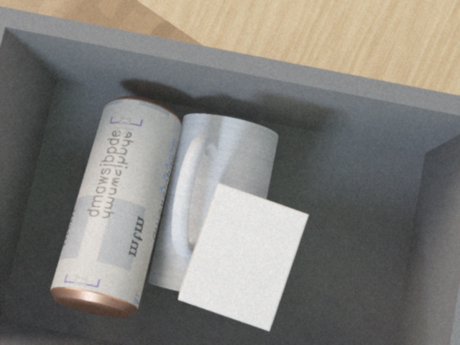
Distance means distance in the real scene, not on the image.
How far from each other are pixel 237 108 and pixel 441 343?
205mm

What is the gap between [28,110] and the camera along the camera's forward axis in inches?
17.89

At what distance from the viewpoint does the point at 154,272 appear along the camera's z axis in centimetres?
43.8

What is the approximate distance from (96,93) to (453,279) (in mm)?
282

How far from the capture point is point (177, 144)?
450 millimetres

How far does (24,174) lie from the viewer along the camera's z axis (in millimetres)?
473

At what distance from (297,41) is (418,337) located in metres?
0.23

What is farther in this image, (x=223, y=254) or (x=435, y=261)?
(x=435, y=261)

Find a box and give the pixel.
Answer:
(243, 256)

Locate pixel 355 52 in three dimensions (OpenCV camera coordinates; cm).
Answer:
(9.5, -9.0, 51.1)

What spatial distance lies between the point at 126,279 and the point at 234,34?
214 mm

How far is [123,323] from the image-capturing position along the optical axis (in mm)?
481

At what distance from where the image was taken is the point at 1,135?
1.360ft

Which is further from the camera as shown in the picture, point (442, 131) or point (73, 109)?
point (73, 109)

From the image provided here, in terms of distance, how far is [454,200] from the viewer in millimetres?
406

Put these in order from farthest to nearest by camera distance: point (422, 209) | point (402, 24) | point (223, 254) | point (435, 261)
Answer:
point (402, 24) → point (422, 209) → point (435, 261) → point (223, 254)

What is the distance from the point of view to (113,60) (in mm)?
413

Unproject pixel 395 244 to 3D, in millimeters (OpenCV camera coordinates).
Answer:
(119, 52, 488)
